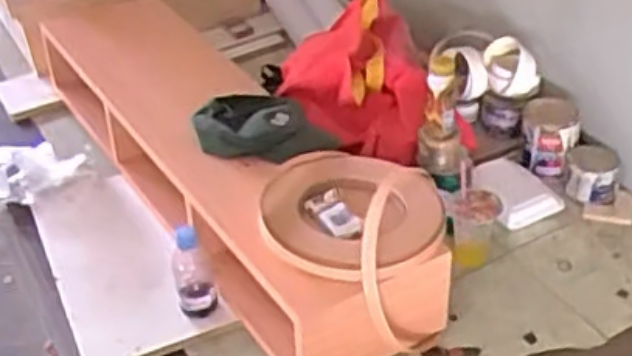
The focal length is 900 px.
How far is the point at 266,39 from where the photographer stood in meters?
2.31

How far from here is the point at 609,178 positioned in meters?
1.64

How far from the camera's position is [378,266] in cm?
127.1

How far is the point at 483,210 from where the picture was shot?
4.873 feet

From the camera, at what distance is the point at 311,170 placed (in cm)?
147.0

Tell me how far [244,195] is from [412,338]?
343mm

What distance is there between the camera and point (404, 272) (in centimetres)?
128.7

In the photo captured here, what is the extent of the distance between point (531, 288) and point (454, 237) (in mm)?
160

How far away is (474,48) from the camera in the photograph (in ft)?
6.16

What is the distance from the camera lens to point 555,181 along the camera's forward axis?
1702mm

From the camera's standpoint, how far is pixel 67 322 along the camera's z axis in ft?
5.08

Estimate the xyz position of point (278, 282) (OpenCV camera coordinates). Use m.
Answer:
(-0.051, 0.150, 1.311)

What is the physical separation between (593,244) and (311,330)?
1.891 feet

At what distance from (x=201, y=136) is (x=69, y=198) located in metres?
0.32

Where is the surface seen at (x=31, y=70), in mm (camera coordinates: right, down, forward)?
(-656, -249, 2197)

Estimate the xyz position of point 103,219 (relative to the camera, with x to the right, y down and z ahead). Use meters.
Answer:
(-0.384, 0.077, 1.702)
